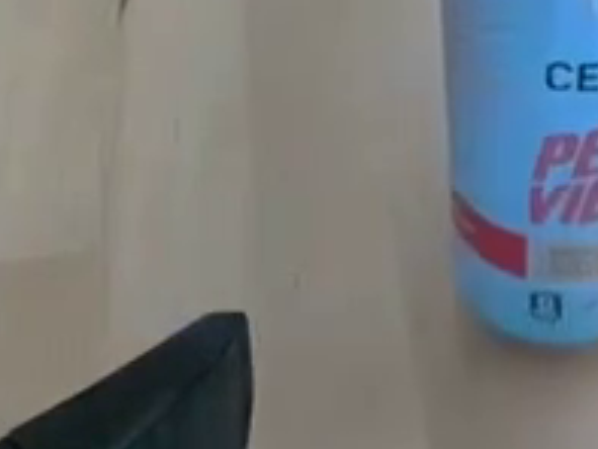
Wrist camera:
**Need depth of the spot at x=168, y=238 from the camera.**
33.7 centimetres

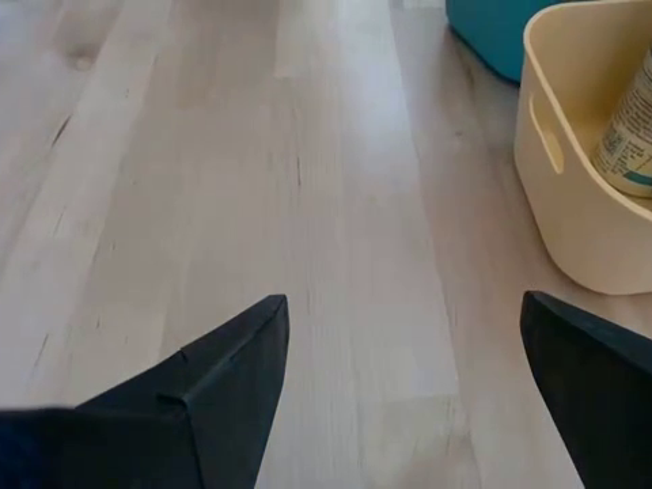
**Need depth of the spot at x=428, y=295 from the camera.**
22.1 centimetres

